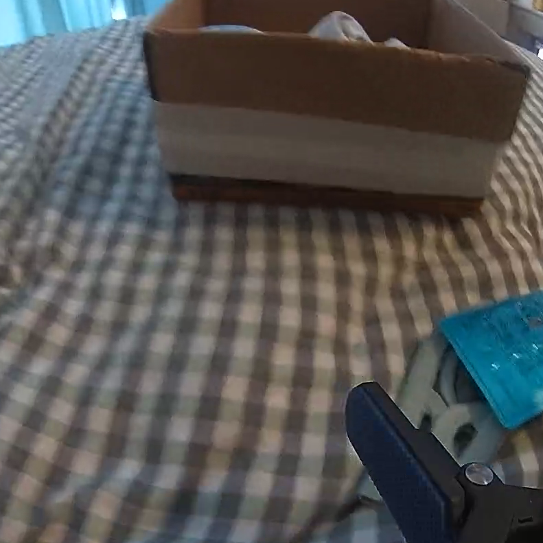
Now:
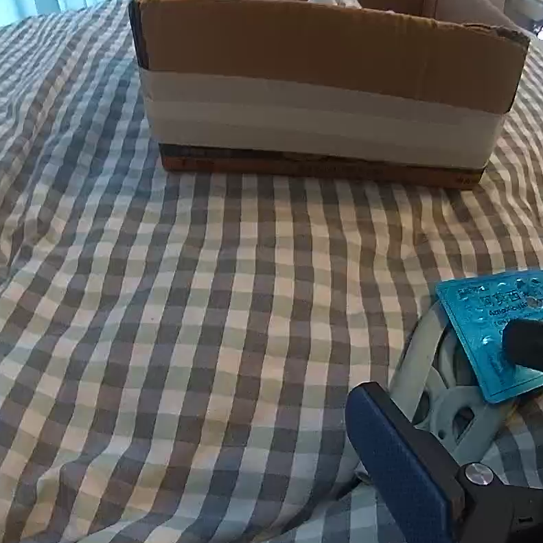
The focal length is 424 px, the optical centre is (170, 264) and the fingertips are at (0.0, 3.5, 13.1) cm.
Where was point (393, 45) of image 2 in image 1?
[398, 78]
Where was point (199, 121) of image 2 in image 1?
[208, 152]
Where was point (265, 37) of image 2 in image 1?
[274, 71]
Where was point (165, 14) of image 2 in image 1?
[177, 47]
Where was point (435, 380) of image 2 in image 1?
[435, 401]
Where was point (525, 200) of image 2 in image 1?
[525, 226]
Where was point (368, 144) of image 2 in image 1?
[372, 174]
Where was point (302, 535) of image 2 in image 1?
out of view
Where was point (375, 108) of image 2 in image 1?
[379, 140]
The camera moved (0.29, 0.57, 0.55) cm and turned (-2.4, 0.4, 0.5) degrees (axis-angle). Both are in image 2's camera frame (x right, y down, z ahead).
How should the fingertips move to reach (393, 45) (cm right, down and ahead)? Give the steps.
Match in image 1: (398, 78)
Lens distortion: too large to triangulate
Estimated depth ≈ 16.1 cm
Right of the camera ≈ 10.6 cm
Down from the camera ≈ -10.4 cm
From the fingertips = (right, down, depth) - fingertips = (10.6, -10.4, 16.1) - (0.0, 3.5, 13.1) = (10.6, -13.9, 3.0) cm
If I closed now, would that point be between the fingertips? no
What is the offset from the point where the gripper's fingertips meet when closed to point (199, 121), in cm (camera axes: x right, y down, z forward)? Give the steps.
Match in image 1: (208, 152)
Lens distortion: too large to triangulate
Estimated depth ≈ 22.4 cm
Right of the camera ≈ 1.6 cm
Down from the camera ≈ -7.8 cm
From the fingertips = (right, down, depth) - fingertips = (1.6, -7.8, 22.4) - (0.0, 3.5, 13.1) = (1.6, -11.3, 9.3) cm
If I closed now, would that point be between the fingertips? no
